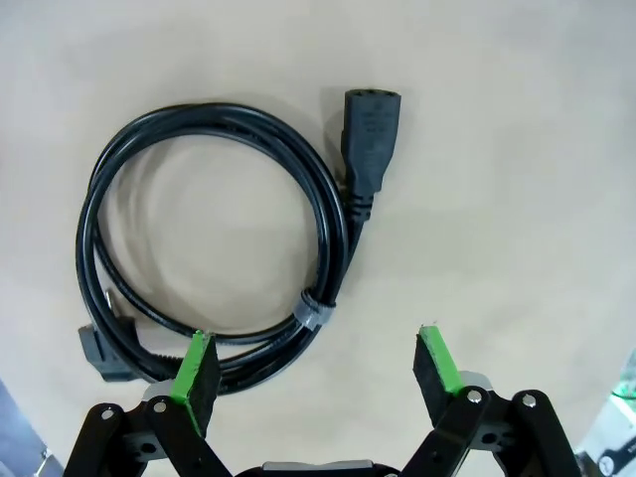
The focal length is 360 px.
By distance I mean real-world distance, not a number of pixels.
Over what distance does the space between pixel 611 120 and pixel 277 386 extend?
10.67 inches

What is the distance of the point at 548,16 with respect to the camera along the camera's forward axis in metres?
0.14

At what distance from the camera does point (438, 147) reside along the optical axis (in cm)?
16.4

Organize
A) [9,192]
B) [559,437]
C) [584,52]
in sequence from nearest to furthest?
[559,437] < [584,52] < [9,192]

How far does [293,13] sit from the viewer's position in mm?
139

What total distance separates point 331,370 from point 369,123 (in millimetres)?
148

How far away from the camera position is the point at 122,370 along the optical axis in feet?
0.57

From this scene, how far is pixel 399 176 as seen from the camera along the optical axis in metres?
0.17

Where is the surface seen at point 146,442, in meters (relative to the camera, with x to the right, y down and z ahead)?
(-0.050, 0.058, 0.086)

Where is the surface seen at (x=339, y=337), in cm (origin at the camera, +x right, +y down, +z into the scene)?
(1.3, 5.4, 20.4)

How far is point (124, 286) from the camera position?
7.34 inches

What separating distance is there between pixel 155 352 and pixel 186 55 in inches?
6.88

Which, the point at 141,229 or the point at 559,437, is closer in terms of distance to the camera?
the point at 559,437

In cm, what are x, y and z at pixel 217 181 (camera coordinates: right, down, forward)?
(-4.8, -3.1, 16.8)

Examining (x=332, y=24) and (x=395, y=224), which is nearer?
(x=332, y=24)

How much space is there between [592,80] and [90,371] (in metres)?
0.38

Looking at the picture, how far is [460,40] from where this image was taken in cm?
14.4

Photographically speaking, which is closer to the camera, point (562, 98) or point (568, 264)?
point (562, 98)

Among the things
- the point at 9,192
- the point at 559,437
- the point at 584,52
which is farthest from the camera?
the point at 9,192

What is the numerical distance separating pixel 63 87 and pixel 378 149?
0.17m

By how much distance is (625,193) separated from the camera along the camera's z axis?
0.17 meters

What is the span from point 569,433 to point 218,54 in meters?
0.44

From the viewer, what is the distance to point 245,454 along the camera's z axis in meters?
0.25
